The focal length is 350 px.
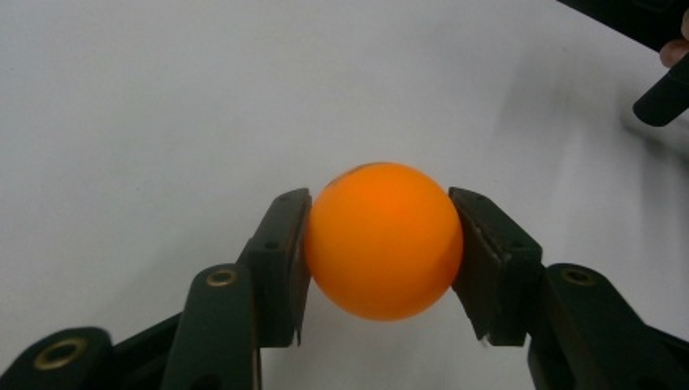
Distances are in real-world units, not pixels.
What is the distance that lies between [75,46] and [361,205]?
19.7 centimetres

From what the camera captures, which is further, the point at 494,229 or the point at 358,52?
the point at 358,52

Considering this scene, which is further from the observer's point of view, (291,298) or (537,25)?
(537,25)

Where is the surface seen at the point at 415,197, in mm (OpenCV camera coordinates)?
(15, 0, 73)

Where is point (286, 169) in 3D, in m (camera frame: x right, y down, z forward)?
(-0.028, -0.012, 0.169)

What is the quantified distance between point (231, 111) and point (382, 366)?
0.138 m

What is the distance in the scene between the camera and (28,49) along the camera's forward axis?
0.174m

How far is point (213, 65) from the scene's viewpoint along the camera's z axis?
0.641ft

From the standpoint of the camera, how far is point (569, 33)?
31.2cm

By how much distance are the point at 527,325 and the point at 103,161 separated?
16.7 centimetres

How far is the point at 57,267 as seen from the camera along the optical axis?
0.125 m

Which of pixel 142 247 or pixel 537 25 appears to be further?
pixel 537 25

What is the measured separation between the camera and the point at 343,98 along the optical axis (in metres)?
0.204

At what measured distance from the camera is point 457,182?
0.189 m

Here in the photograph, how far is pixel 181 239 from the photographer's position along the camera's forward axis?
140 mm

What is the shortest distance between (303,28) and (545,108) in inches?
6.84

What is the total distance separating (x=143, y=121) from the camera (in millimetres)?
166

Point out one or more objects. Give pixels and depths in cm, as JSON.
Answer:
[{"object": "orange ball", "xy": [382, 241], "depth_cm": 6.9}]
